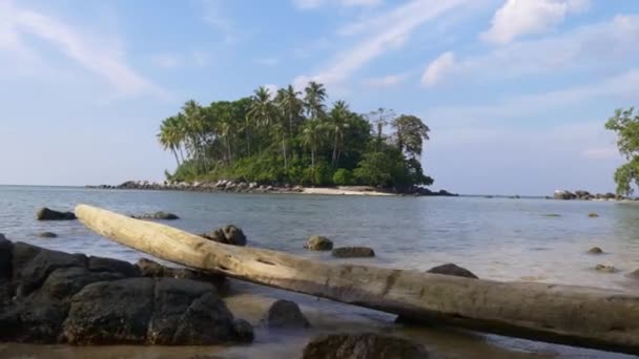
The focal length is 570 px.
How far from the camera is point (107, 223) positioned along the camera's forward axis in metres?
10.0

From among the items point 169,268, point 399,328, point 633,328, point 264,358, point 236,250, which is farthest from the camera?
point 169,268

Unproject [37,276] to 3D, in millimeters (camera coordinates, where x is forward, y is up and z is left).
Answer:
(6070, -1040, 3018)

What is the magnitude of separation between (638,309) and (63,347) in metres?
4.61

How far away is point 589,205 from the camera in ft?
211

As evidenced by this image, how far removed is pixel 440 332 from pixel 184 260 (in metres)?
3.75

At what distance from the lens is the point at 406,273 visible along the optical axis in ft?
17.8

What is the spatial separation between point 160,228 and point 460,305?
16.6ft

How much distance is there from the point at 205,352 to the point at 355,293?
1.58m

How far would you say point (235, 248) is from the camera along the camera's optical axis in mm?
7164

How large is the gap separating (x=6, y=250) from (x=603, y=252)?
1336 centimetres

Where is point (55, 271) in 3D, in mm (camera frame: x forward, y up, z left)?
(5984, -970, 2787)

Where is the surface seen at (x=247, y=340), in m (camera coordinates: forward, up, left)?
(5.28, -1.50, 0.67)

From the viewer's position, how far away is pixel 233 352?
193 inches

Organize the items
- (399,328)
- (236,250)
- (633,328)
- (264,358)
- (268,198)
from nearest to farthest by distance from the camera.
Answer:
1. (633,328)
2. (264,358)
3. (399,328)
4. (236,250)
5. (268,198)

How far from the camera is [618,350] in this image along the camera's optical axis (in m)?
4.16

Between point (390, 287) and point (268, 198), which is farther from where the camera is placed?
point (268, 198)

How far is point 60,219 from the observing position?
22688 millimetres

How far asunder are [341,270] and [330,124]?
73984mm

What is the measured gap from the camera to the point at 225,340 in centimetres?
518

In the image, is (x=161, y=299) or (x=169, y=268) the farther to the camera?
(x=169, y=268)

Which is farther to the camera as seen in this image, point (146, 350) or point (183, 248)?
point (183, 248)

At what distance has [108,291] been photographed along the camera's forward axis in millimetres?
5316
